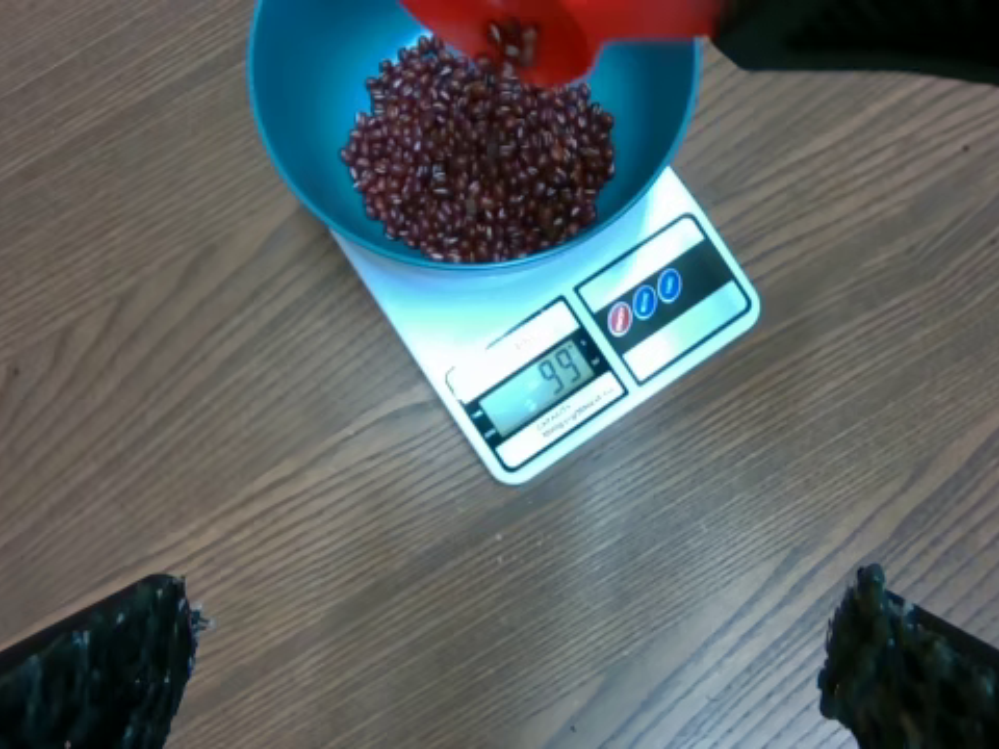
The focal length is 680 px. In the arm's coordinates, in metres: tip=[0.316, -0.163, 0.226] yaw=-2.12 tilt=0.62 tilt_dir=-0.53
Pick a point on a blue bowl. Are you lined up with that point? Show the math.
Blue bowl: at (302, 125)
Where the gripper would land if it went straight down: (526, 527)
Offset right in the image ≈ -0.093 m
Offset up in the image ≈ 0.163 m
Image right, in the arm's axes = (cos(yaw), sin(yaw)) = (cos(-2.12), sin(-2.12)) = (-0.522, -0.853)
Image up, in the arm's axes = (-sin(yaw), cos(yaw)) = (0.853, -0.522)
Move = offset right × image right + offset up × image up = -0.093 × (-0.522, -0.853) + 0.163 × (0.853, -0.522) = (0.188, -0.006) m
New position = tip + move = (0.316, -0.163) + (0.188, -0.006) = (0.504, -0.169) m
Distance to move = √(0.188² + (-0.006)²) = 0.188 m
Lined up (within 0.02 m)? 0.188 ≥ 0.02, so no
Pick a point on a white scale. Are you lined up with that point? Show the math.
White scale: at (698, 308)
Where the gripper would land if it went straight down: (526, 527)
Offset right in the image ≈ 0.080 m
Offset up in the image ≈ 0.103 m
Image right, in the arm's axes = (cos(yaw), sin(yaw)) = (cos(-2.12), sin(-2.12)) = (-0.522, -0.853)
Image up, in the arm's axes = (-sin(yaw), cos(yaw)) = (0.853, -0.522)
Move = offset right × image right + offset up × image up = 0.080 × (-0.522, -0.853) + 0.103 × (0.853, -0.522) = (0.046, -0.122) m
New position = tip + move = (0.316, -0.163) + (0.046, -0.122) = (0.362, -0.285) m
Distance to move = √(0.046² + (-0.122)²) = 0.130 m
Lined up (within 0.02 m)? 0.130 ≥ 0.02, so no
